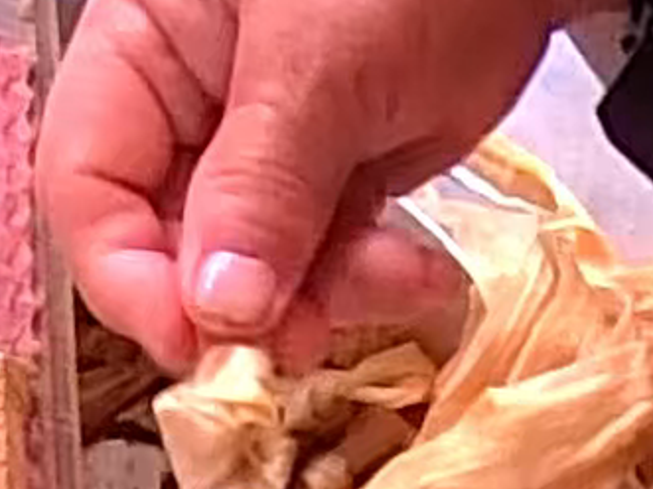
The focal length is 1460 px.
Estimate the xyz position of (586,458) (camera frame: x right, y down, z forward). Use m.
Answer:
(0.068, 0.056, 0.385)

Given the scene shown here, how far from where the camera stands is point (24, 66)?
0.41 m

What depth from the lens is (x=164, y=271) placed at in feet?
0.86

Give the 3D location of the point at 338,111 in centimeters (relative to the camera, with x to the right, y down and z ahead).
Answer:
(0.2, -2.3, 25.8)

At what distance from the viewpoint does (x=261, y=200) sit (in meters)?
0.26

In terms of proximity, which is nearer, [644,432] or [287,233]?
[287,233]

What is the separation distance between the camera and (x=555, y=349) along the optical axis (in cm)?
39.8

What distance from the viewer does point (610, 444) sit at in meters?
0.39

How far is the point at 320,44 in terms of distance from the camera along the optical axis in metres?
0.26

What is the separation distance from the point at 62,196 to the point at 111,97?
20 mm

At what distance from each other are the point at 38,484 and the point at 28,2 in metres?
0.14

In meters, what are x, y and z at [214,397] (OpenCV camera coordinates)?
(-0.019, 0.025, 0.242)

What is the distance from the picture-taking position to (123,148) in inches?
10.41

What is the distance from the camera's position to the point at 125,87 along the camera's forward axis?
0.27 metres

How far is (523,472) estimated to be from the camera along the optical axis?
384 millimetres

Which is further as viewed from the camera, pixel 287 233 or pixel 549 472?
pixel 549 472

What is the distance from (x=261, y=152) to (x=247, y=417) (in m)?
0.05

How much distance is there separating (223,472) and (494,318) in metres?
0.17

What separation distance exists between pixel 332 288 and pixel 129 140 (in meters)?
0.05
